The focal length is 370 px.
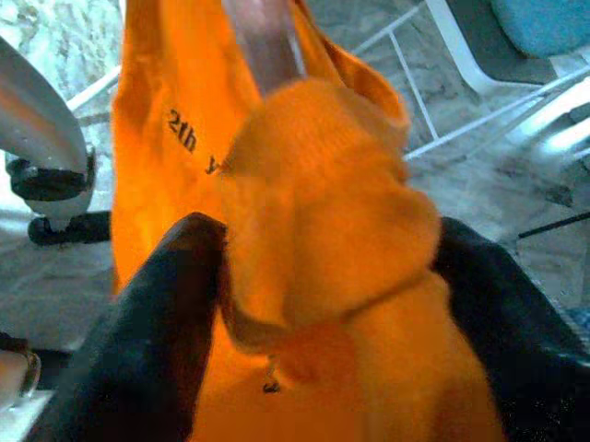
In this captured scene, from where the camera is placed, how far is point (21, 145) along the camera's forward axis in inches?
15.66

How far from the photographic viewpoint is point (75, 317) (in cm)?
73.5

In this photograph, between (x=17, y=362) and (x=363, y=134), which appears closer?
(x=363, y=134)

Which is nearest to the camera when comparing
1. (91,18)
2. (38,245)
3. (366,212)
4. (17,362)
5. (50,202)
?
(366,212)

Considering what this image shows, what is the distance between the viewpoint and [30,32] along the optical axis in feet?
2.874

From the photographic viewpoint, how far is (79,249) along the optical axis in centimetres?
77.0

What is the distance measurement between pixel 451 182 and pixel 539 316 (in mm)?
1115

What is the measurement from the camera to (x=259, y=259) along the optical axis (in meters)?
0.071

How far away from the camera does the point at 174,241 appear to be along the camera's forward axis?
77 millimetres

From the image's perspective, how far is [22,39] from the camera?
868 millimetres

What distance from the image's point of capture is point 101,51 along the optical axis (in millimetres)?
908

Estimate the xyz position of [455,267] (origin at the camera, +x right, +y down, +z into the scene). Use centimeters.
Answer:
(3.1, 1.0, 7.1)

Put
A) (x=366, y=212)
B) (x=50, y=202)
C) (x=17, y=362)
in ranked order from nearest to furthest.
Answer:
(x=366, y=212)
(x=17, y=362)
(x=50, y=202)

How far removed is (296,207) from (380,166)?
0.016m

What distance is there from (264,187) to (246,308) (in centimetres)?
2.4

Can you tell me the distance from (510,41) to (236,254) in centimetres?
105.7

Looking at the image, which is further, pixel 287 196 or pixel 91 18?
pixel 91 18

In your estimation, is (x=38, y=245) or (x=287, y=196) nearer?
(x=287, y=196)

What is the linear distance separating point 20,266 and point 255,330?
0.845 m

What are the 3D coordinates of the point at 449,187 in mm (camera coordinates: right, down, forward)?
(447, -83, 1078)

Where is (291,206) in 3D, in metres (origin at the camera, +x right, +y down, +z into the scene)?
(-0.001, -0.002, 0.063)

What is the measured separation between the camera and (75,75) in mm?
877

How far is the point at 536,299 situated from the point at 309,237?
38mm
